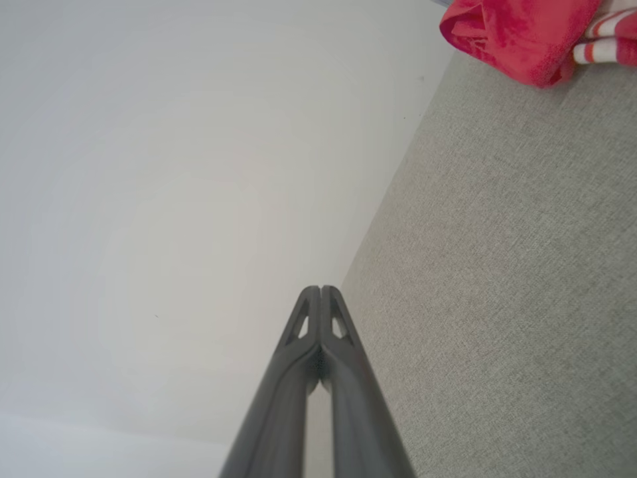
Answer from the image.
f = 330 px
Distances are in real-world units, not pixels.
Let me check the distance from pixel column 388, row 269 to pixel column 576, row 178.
Straight line: 17.4 cm.
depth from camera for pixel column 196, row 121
Pixel column 196, row 121 sits about 57.9 cm away.
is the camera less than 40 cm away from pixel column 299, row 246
no
